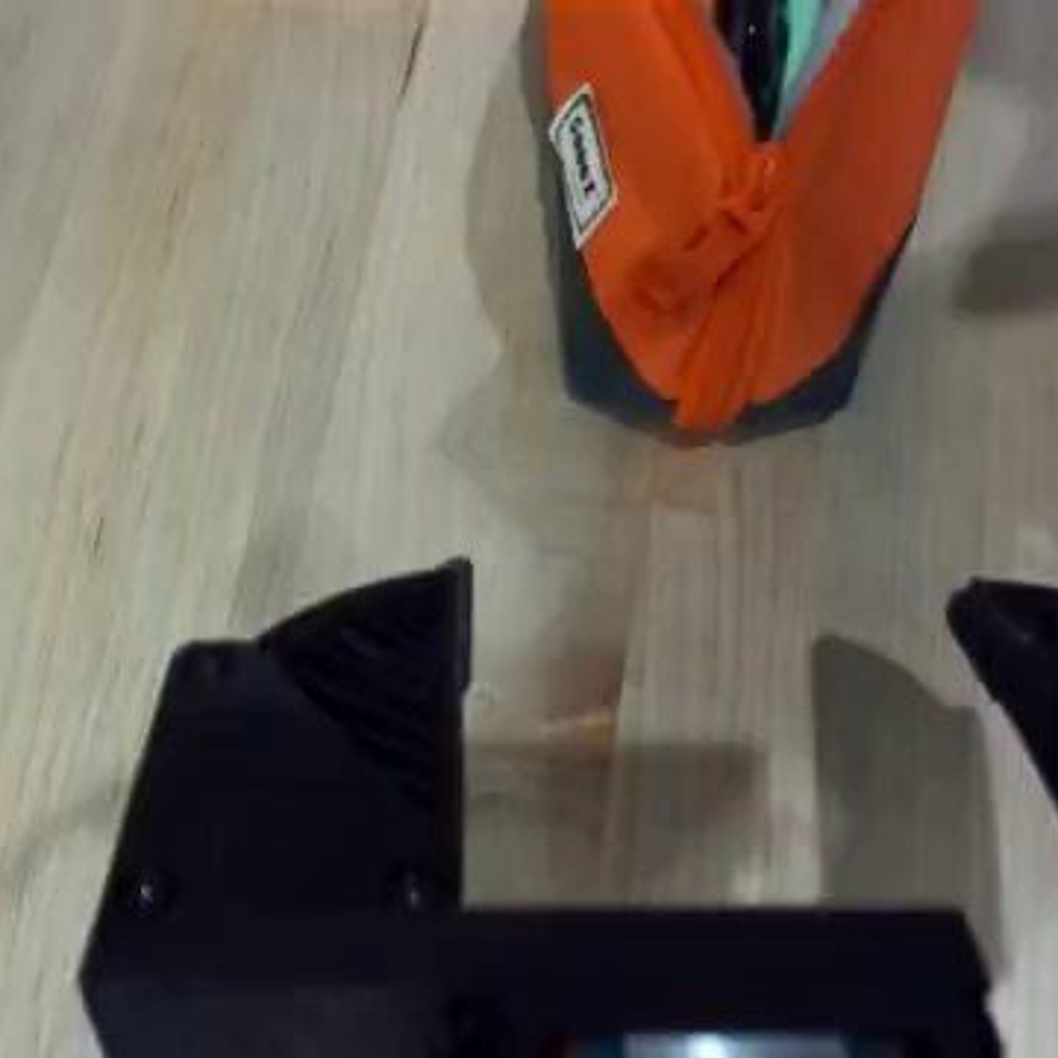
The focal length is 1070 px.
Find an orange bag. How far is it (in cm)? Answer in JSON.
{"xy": [733, 233], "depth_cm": 22.3}
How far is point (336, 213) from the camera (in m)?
0.317
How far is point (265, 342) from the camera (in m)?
0.305
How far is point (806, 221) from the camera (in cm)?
23.3
